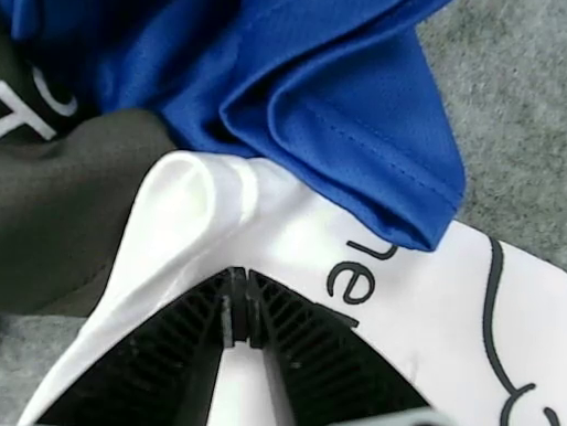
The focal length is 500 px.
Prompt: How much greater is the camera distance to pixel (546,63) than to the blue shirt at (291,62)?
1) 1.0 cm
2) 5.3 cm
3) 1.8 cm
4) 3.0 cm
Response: 4

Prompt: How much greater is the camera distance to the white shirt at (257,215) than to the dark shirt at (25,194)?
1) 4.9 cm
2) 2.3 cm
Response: 2

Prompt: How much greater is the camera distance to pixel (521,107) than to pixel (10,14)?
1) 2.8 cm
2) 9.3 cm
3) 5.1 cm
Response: 3

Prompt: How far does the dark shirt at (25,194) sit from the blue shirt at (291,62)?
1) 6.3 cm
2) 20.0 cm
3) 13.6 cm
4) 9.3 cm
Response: 1

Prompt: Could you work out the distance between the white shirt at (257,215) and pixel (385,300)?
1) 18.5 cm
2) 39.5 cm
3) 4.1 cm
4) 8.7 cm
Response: 3

